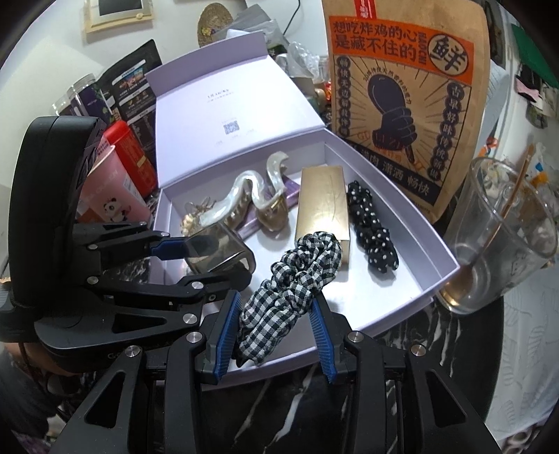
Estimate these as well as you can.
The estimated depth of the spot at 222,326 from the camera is 85 mm.
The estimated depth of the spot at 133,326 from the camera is 77 mm.
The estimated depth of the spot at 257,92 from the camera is 259 mm.
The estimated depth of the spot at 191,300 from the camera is 106 mm.
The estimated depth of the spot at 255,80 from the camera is 267 mm.
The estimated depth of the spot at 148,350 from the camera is 74 mm.
